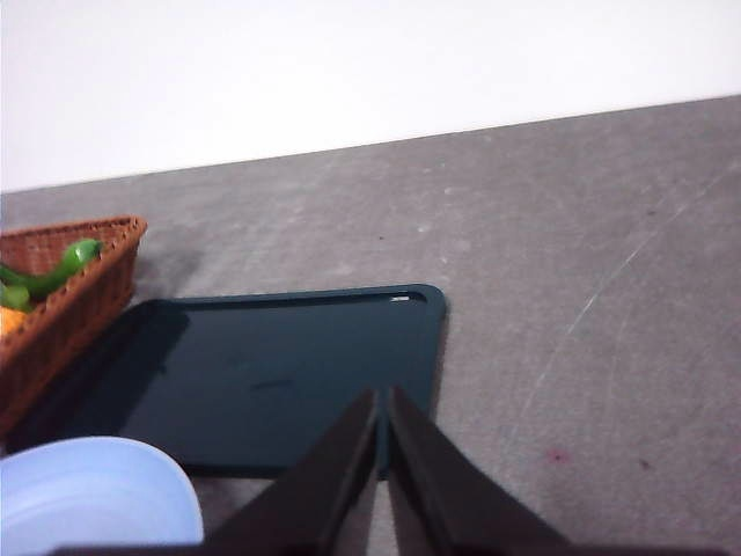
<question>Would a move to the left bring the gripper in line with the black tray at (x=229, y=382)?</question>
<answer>Yes</answer>
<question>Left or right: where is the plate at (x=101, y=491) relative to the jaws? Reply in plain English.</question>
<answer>The plate at (x=101, y=491) lies to the gripper's left.</answer>
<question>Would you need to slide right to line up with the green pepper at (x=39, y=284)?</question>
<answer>No</answer>
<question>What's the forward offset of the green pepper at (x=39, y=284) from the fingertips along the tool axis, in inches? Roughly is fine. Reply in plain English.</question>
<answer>Only counting the approach direction, the green pepper at (x=39, y=284) is forward of the fingertip plane by 12 in.</answer>
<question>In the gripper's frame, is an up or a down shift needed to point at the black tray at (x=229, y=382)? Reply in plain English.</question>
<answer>To aim directly at the black tray at (x=229, y=382), the end effector must shift, in its own frame, down.</answer>
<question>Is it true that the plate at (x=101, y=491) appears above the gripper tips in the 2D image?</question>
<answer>No.</answer>
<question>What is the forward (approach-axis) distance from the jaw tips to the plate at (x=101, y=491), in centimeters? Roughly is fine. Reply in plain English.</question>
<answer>In the gripper's forward direction, the gap from the tips to the plate at (x=101, y=491) measures 11 cm.</answer>
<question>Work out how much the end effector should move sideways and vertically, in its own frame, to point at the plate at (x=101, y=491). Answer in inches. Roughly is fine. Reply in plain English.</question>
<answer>The alignment correction needed for the plate at (x=101, y=491) in the gripper's own frame is 6 in to the left and 5 in down.</answer>
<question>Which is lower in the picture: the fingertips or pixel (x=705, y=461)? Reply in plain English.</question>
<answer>In the picture, pixel (x=705, y=461) appears lower than the fingertips.</answer>
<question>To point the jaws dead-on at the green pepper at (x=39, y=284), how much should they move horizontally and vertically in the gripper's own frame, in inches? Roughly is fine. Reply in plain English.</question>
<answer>In gripper coordinates, pointing the fingers straight at the green pepper at (x=39, y=284) calls for a shift of 11 in to the left and 4 in down.</answer>
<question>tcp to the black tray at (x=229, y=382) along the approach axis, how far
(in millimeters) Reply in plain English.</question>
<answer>Only counting the approach direction, the black tray at (x=229, y=382) is forward of the fingertip plane by 187 mm.</answer>
